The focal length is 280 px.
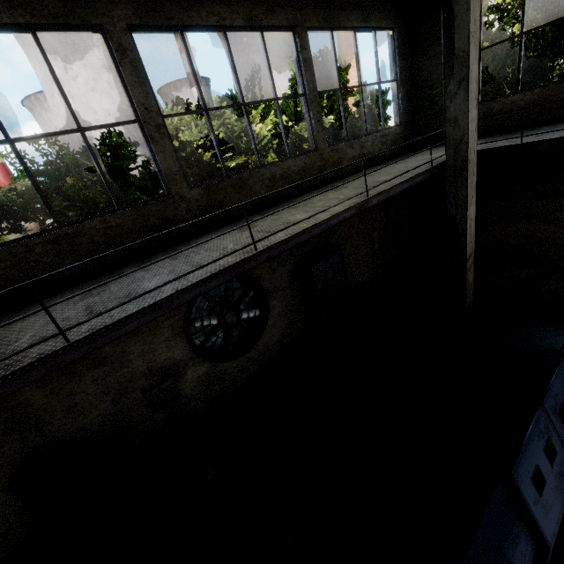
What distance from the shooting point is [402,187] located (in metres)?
5.91

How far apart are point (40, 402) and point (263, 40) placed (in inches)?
322

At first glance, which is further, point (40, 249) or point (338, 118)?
point (338, 118)

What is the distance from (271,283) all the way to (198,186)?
9.45 feet

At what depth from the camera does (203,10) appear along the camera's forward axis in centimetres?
517

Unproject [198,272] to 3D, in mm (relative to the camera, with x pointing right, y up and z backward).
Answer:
(-1092, 121, -3699)

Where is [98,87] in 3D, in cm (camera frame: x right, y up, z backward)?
(-3675, 3887, -5641)

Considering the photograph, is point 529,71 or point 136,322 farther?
point 529,71

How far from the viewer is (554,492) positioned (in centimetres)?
302

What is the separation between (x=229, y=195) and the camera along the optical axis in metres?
6.13

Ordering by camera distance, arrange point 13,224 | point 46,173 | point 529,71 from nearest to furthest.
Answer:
point 529,71, point 13,224, point 46,173

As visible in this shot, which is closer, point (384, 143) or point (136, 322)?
point (136, 322)

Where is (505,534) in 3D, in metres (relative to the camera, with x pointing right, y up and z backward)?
(2.12, -2.40, -2.68)

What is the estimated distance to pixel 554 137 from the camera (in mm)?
5688

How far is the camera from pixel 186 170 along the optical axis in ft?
44.4

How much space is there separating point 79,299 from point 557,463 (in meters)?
6.28

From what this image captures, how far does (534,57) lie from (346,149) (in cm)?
747

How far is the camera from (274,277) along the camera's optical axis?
729cm

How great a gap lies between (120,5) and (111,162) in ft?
50.0

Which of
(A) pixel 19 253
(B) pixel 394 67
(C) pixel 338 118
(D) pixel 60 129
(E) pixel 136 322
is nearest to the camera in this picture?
(E) pixel 136 322

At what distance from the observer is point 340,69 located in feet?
61.1

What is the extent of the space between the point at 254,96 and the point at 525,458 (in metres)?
14.4

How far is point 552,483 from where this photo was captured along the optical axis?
9.96 ft
